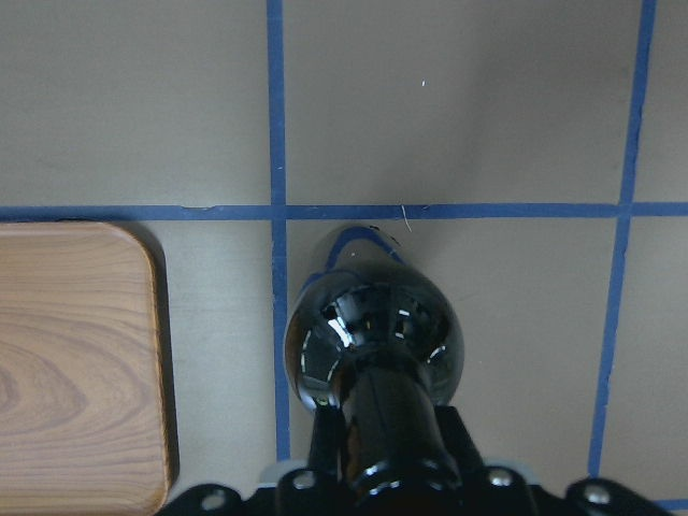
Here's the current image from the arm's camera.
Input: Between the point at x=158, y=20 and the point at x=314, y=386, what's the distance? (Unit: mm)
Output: Close to 251 mm.
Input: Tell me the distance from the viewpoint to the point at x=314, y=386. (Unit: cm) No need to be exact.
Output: Depth: 19 cm.
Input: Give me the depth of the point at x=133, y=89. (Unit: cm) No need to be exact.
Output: It's roughly 32 cm from the lens.
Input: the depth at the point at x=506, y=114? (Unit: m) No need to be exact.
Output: The camera is 0.33 m from the point at x=506, y=114.
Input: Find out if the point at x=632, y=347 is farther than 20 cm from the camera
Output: yep
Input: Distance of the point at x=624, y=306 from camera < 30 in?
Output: yep
